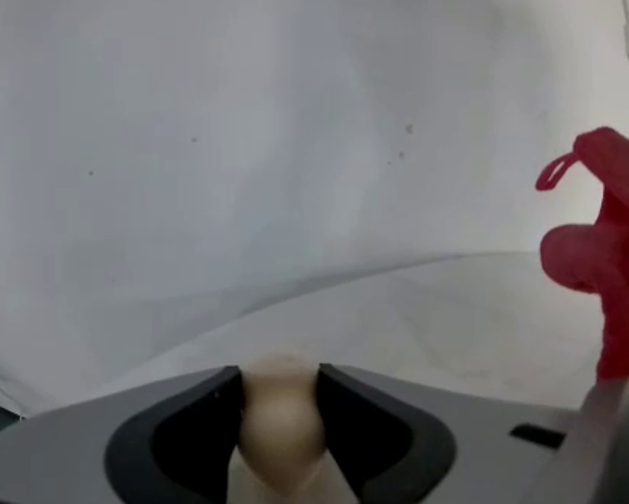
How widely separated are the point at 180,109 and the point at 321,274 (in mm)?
221

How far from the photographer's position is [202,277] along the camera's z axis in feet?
0.757

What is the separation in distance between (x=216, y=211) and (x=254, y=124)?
0.295 ft

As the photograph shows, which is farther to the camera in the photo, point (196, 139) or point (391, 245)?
point (391, 245)

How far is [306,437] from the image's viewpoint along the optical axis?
3.04 inches

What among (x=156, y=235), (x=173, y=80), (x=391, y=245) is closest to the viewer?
(x=173, y=80)

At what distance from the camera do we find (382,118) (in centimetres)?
21.1

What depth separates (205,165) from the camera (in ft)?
0.624

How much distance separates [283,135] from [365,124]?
0.081m

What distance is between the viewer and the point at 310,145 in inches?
8.14

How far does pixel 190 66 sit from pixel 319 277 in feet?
0.819

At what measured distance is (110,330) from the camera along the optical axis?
22.7 cm

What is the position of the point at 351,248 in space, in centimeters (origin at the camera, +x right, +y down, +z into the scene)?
(4.2, -0.4, 26.0)

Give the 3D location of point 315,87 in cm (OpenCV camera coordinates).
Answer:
(0.5, -14.9, 18.6)

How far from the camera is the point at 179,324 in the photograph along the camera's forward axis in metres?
0.243

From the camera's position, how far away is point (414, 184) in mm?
247

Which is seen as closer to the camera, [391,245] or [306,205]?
[306,205]
